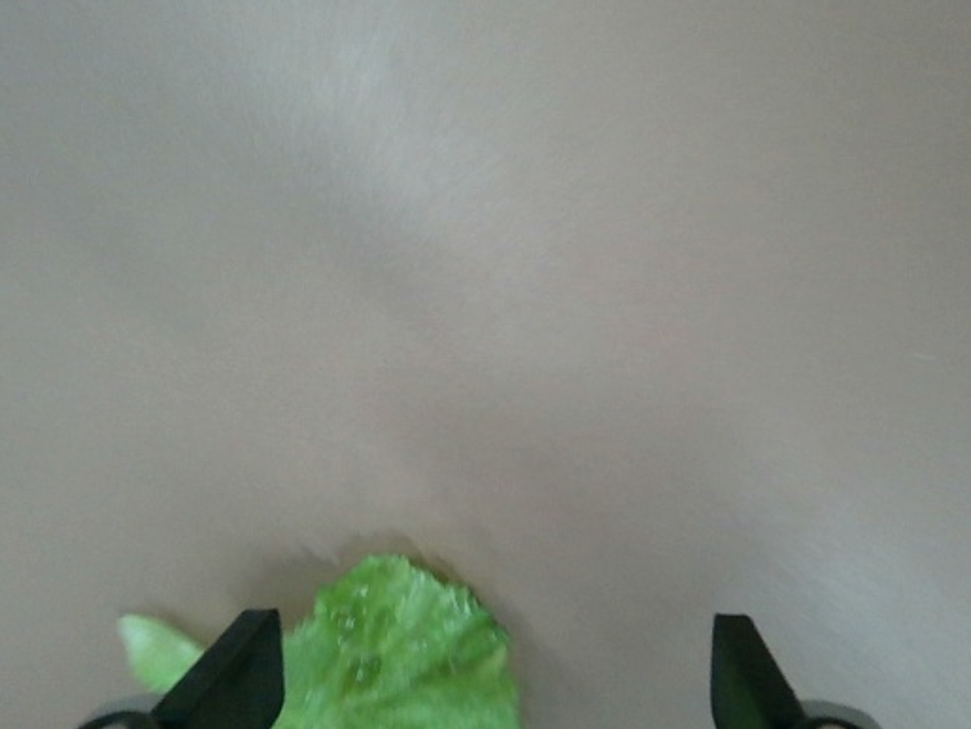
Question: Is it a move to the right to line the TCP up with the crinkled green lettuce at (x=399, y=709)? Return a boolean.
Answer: false

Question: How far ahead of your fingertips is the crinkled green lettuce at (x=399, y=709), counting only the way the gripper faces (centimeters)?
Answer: ~13.6 cm

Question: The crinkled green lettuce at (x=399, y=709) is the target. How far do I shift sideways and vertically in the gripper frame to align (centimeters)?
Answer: left by 5.0 cm, down by 9.0 cm

